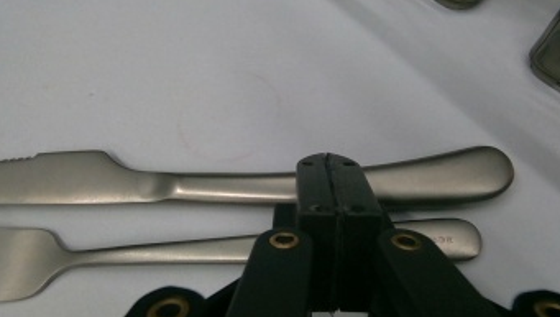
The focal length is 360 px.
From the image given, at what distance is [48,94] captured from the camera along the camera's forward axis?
149mm

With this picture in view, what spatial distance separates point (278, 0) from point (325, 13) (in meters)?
0.023

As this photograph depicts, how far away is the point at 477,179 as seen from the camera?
0.108 meters

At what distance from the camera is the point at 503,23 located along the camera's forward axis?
0.136 m

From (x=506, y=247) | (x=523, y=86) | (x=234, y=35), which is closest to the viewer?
(x=506, y=247)

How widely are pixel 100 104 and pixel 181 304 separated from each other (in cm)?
11.3

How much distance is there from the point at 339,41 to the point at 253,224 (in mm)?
79

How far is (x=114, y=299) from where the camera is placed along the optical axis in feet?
0.364

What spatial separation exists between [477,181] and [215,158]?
0.085m

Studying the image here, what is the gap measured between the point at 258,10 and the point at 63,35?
0.090 meters

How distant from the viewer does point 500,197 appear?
10.9cm

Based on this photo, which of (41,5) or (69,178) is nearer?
(69,178)

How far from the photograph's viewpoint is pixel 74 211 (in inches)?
4.93

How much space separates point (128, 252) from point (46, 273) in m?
0.027

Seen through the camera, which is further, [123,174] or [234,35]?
[234,35]

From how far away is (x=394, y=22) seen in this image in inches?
5.61

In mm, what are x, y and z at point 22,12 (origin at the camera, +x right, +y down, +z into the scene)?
(-125, -71, 174)

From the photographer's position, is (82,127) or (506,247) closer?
(506,247)

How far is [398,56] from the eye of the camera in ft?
0.444

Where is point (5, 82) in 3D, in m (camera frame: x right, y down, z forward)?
(-0.118, -0.033, 0.156)

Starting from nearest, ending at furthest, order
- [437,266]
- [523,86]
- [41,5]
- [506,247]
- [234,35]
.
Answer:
[437,266] < [506,247] < [523,86] < [234,35] < [41,5]

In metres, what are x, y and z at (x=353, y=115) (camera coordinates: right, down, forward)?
(0.026, -0.015, 0.127)

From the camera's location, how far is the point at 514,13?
0.137m
